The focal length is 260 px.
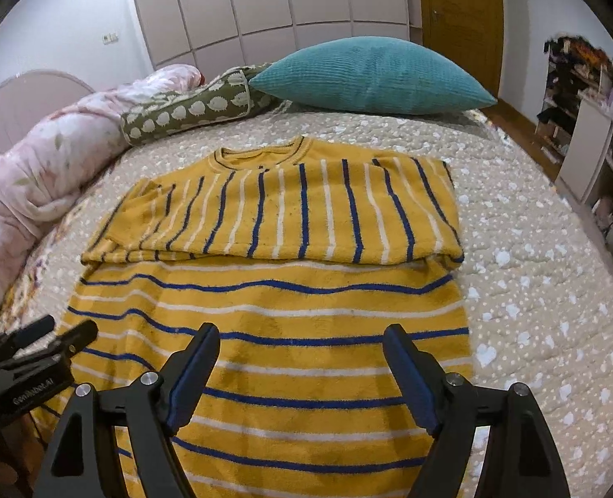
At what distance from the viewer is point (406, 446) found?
0.339 feet

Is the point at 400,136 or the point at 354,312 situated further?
the point at 400,136

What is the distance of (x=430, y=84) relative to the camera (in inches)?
12.34

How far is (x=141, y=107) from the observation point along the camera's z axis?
1.540 ft

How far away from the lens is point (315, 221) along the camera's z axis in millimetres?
215

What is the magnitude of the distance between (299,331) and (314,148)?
0.239m

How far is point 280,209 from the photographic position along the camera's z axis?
0.762 ft

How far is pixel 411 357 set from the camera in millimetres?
84

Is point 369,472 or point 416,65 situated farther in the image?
point 416,65

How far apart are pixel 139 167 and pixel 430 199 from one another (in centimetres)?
53.4

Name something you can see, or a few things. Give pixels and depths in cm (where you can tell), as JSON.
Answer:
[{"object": "bed", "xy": [534, 262]}, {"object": "teal cushion", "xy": [372, 76], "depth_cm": 34.0}, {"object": "yellow striped sweater", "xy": [272, 304], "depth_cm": 17.5}]

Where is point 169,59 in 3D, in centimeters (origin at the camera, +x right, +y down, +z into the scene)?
(-115.9, -165.2, 149.7)

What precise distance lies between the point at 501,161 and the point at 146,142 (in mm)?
765

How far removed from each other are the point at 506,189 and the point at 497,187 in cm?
1.6

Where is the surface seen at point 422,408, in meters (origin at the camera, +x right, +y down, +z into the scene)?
(0.039, 0.052, 0.065)

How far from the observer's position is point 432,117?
1.281 ft

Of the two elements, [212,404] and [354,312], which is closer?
[212,404]

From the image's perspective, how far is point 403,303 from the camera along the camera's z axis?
0.548ft
